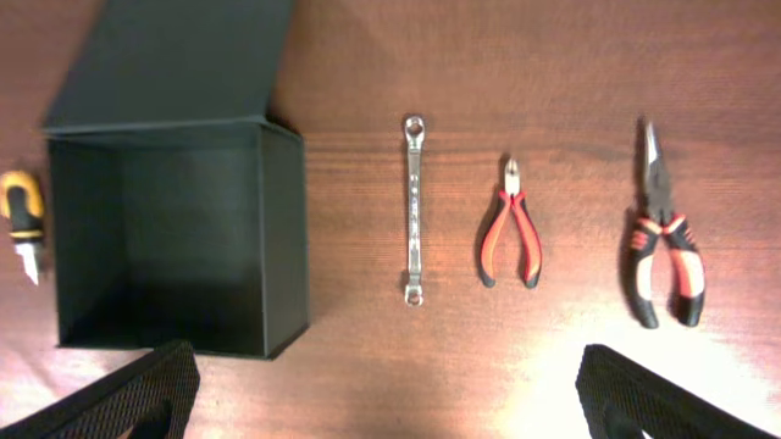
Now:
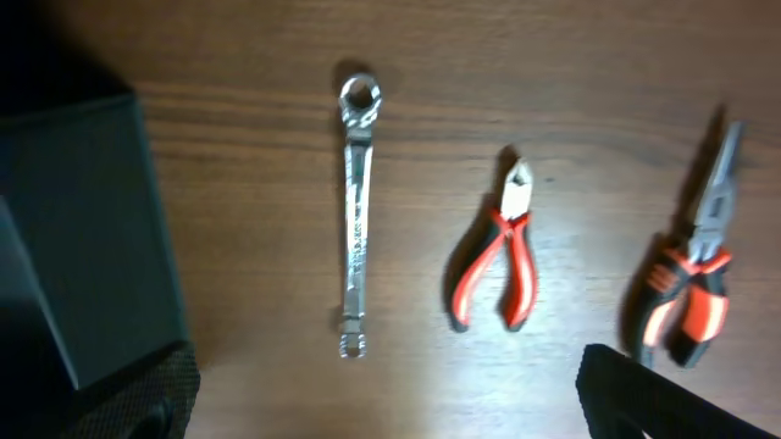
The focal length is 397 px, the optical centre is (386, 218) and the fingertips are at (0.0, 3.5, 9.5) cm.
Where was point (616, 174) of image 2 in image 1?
[582, 167]
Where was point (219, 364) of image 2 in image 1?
[325, 314]
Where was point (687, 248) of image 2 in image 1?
[648, 213]
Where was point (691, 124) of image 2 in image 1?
[623, 130]
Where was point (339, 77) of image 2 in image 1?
[404, 120]
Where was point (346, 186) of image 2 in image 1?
[408, 182]
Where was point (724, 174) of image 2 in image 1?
[654, 156]
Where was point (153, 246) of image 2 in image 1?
[299, 220]
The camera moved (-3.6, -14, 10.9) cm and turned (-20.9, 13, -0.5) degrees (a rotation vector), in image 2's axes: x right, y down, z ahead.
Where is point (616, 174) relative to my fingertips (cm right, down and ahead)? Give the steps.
In image 1: (582, 167)
Lens distortion: small
With the camera's turn undone = (582, 167) rotated by (20.9, -13, 0.5) degrees = (496, 18)
Parallax in y = 18 − 174 = -156 px
Pixels from centre = 18 − 218 = -200 px
Depth = (focal length × move down − pixels from centre × move ahead) / parallax = (397 × (-14) − (-200) × 10.9) / (-156) = (-5558 − (-2180)) / (-156) = -3378 / (-156) = 21.7 cm
Right of the camera = (x − centre x) × depth / focal length = (616 − 386) × 21.7 / 397 = 12.6 cm
Down from the camera = (y − centre y) × depth / focal length = (174 − 218) × 21.7 / 397 = -2.4 cm
From the fingertips = (right, down, depth) − fingertips = (12.6, -2.4, 21.7) − (0.0, 3.5, 9.5) = (12.6, -5.9, 12.2) cm
Would closing now pinch that exact spot? no
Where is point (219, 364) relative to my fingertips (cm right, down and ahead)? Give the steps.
In image 1: (325, 314)
Lens distortion: small
With the camera's turn undone = (325, 314) rotated by (20.9, -13, 0.5) degrees = (229, 167)
Parallax in y = 167 − 364 = -197 px
Pixels from centre = 167 − 218 = -51 px
Depth = (focal length × move down − pixels from centre × move ahead) / parallax = (397 × (-14) − (-51) × 10.9) / (-197) = (-5558 − (-555.9)) / (-197) = -5002.1 / (-197) = 25.4 cm
Right of the camera = (x − centre x) × depth / focal length = (219 − 386) × 25.4 / 397 = -10.7 cm
Down from the camera = (y − centre y) × depth / focal length = (364 − 218) × 25.4 / 397 = 9.3 cm
From the fingertips = (right, down, depth) − fingertips = (-10.7, 9.3, 25.4) − (0.0, 3.5, 9.5) = (-10.7, 5.8, 15.9) cm
Would closing now pinch that exact spot? no
